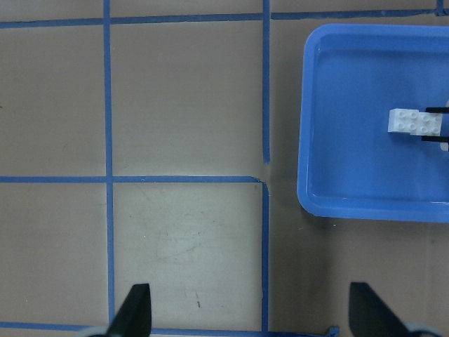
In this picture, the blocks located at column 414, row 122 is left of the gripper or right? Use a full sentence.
To grasp the blocks located at column 414, row 122, the jaws have to slide right.
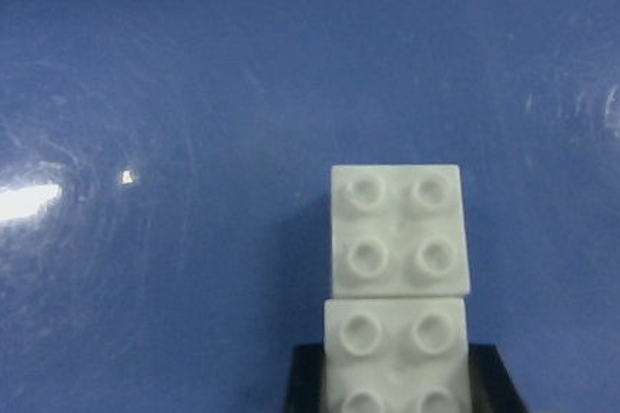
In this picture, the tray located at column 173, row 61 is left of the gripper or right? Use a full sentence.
To grasp the tray located at column 173, row 61, the jaws have to slide left.
